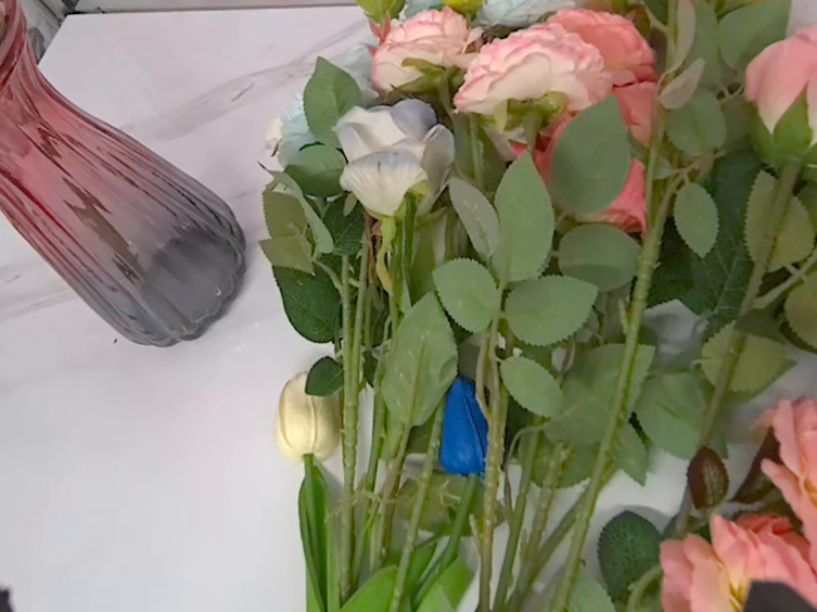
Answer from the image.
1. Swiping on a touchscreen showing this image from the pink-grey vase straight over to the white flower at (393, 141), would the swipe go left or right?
Right
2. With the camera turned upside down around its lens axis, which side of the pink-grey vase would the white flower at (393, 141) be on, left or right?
Left
